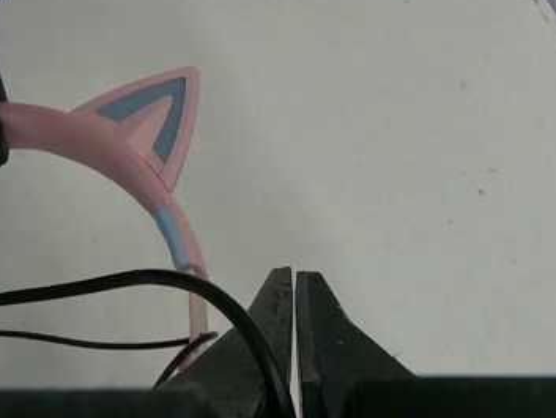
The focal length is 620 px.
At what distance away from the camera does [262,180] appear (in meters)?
0.521

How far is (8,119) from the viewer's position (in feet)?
0.785

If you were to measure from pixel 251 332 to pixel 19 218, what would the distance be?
0.402 meters

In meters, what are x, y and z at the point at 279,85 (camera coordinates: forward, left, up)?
(0.544, -0.002, 0.108)

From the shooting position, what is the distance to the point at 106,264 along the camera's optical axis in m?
0.472

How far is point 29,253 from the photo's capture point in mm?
458

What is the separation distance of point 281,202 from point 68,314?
187mm

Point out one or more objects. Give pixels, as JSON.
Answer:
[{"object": "thin black cord", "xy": [101, 283]}]

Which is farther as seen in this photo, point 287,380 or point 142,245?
point 142,245

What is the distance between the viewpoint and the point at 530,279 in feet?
1.885

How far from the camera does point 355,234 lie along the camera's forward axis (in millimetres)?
535

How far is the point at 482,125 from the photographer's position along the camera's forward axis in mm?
596

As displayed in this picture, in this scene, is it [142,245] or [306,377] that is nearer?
[306,377]

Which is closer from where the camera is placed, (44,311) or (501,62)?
(44,311)

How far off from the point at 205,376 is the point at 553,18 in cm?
68.6

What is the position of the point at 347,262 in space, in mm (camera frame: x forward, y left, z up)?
(526, -59, -45)

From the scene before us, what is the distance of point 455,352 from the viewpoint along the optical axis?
0.537m

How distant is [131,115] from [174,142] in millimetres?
22
